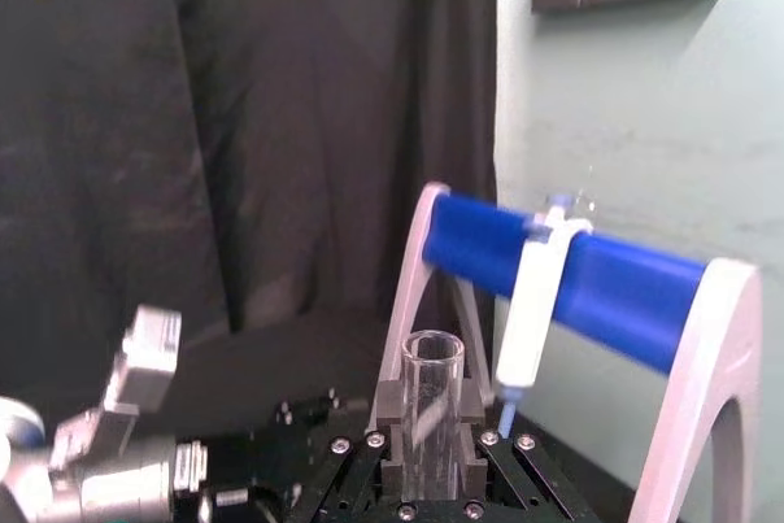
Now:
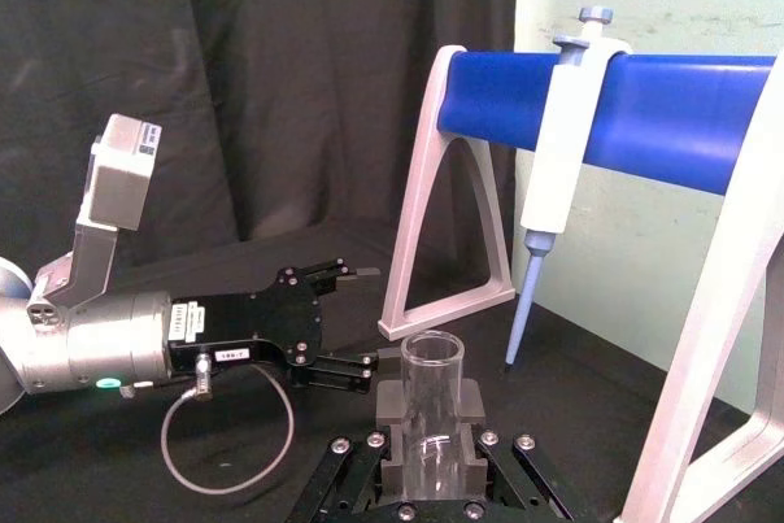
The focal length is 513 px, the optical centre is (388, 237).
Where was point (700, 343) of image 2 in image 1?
[653, 507]
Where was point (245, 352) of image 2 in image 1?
[244, 493]
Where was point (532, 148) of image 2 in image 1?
[509, 296]
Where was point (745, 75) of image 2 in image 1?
[684, 275]
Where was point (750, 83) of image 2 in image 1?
[688, 283]
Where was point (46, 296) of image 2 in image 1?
[67, 462]
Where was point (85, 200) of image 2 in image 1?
[112, 382]
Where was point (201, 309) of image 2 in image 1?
[204, 452]
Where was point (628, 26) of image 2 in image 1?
[597, 141]
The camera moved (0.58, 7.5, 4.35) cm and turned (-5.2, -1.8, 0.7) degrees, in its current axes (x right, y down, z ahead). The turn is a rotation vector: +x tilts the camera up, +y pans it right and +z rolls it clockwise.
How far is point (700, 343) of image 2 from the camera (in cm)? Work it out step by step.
In image 1: (653, 507)
Lens distortion: small
With the camera's turn undone = (653, 507) rotated by (5.2, 1.8, -0.7) degrees = (665, 451)
Parallax in y = 451 - 343 = 108 px
Pixels from centre = 451 - 237 = 214 px
Depth = (focal length × move down - pixels from centre × move ahead) / parallax = (513 × 7.5 - 214 × 4.35) / 108 = (3847.5 - 930.9) / 108 = 2916.6 / 108 = 27.0 cm
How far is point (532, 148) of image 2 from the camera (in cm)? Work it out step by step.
In image 1: (509, 296)
Lens distortion: small
With the camera's turn undone = (509, 296) rotated by (5.2, 1.8, -0.7) degrees = (526, 248)
Parallax in y = 248 - 148 = 100 px
Pixels from centre = 248 - 237 = 11 px
Depth = (focal length × move down - pixels from centre × move ahead) / parallax = (513 × 7.5 - 11 × 4.35) / 100 = (3847.5 - 47.85) / 100 = 3799.65 / 100 = 38.0 cm
